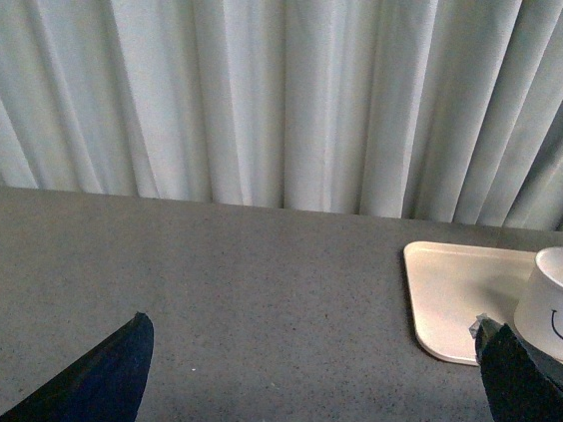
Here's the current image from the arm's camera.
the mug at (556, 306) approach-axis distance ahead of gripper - 210 mm.
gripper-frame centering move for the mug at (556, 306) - 252 mm to the right / 163 mm down.
